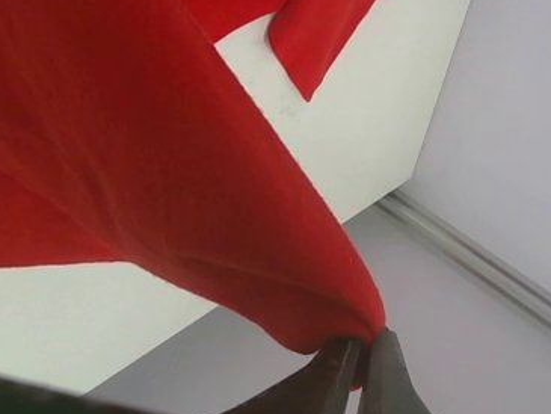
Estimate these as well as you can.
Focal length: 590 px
Find which of the point at (257,266) and the point at (438,111) lies farther from the camera. Reply in plain English.
The point at (438,111).

Would you say the point at (510,351) is behind the point at (64,336), depth-wise, from the camera's view? Answer yes or no.
yes

depth from camera for the point at (257,209)
Roughly is fine. Reply in plain English.
I'd say 16 cm.

